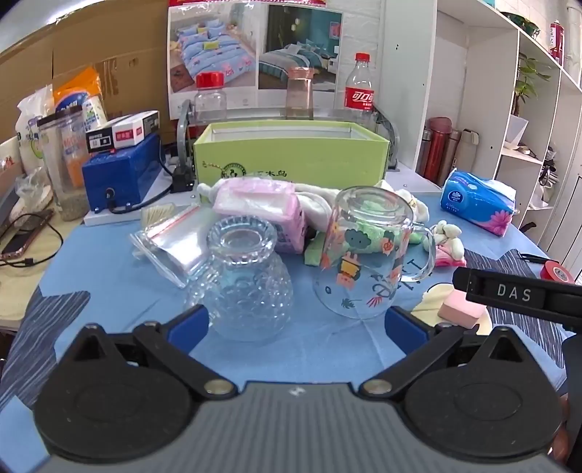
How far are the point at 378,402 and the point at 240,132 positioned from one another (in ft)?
1.611

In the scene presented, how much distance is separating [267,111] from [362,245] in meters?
0.453

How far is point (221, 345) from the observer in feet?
0.674

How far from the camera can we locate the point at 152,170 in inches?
16.95

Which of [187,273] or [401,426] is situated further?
[187,273]

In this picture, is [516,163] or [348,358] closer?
[348,358]

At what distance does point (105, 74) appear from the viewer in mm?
412

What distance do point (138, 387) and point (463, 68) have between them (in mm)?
983

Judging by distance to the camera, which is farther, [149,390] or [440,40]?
[440,40]

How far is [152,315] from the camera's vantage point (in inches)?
8.83

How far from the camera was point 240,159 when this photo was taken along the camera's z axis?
0.346 meters

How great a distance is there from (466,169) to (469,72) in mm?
326

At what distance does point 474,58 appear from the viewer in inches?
21.98

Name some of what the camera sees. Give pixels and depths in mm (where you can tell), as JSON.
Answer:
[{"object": "clear zip bag", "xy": [170, 243]}, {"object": "pink tissue pack", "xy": [254, 207], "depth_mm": 214}, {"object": "upturned printed glass mug", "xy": [363, 251]}, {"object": "upturned cut-glass bowl", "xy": [247, 276]}, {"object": "open green box", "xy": [291, 155], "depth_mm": 355}]

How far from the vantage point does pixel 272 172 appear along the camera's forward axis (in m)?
0.366

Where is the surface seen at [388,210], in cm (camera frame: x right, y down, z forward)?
(7.1, -2.5, 20.7)

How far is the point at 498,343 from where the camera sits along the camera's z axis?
2.77 inches

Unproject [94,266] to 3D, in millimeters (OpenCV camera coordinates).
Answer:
(-258, 30, 268)
